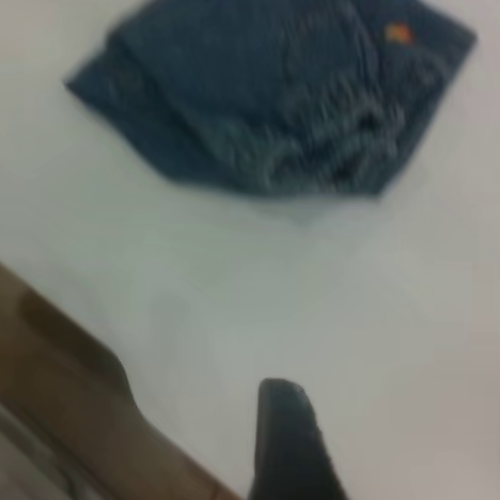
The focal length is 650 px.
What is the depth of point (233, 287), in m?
0.50
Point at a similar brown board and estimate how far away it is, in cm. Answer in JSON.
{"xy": [33, 352], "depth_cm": 49.7}
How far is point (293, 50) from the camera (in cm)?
52.9
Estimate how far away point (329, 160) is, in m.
0.46
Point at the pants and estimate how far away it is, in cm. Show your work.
Position in the image: (278, 94)
Edges: (72, 92), (443, 92)
Size in the image = 443 - 72 = 371 px
True size ≈ 30.6 cm
Depth = focal length × true size / size in the image = 650 × 30.6 / 371 = 53.6 cm
